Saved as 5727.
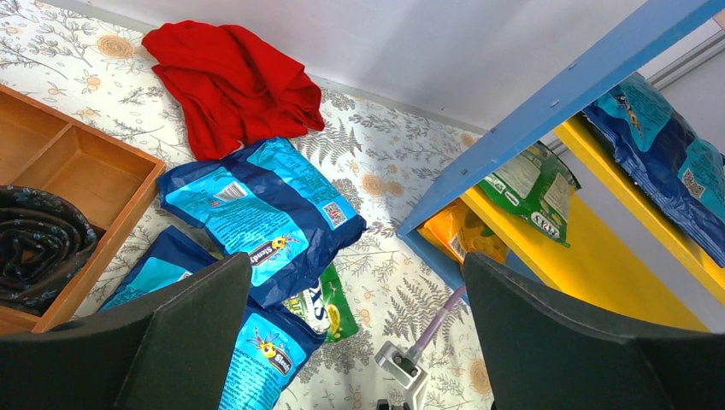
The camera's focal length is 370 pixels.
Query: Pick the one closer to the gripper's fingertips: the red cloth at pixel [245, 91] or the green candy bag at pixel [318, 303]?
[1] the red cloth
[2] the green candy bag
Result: 2
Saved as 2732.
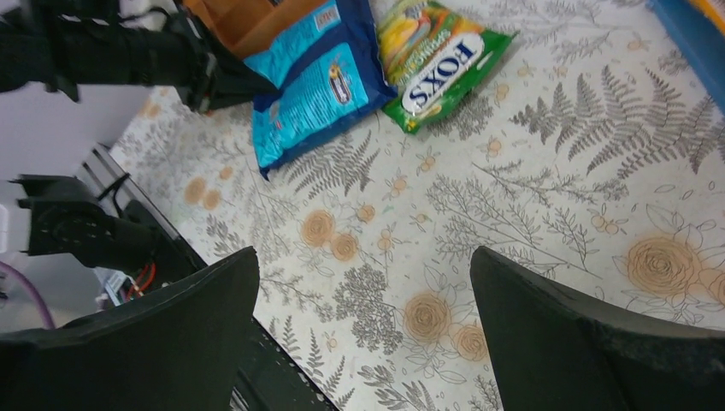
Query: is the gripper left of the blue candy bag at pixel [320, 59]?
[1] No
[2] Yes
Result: 1
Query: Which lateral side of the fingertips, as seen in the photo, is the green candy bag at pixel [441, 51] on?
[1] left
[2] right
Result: 2
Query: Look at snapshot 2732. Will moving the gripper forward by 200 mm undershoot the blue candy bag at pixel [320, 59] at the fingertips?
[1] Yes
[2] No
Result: 1
